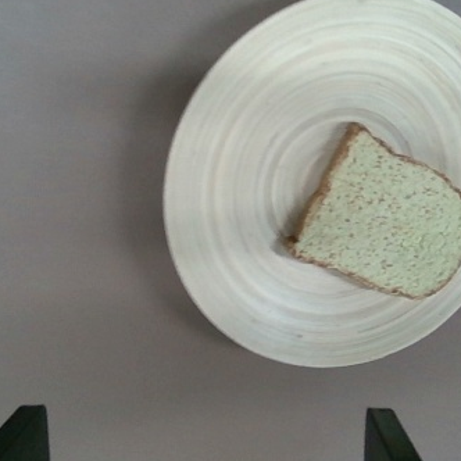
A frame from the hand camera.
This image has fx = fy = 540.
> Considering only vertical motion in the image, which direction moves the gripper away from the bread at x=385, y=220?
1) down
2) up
1
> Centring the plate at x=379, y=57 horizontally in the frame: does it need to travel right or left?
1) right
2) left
2
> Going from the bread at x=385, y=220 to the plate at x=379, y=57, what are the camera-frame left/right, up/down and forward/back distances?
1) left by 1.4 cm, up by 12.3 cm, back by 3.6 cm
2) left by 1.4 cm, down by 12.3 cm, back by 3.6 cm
1
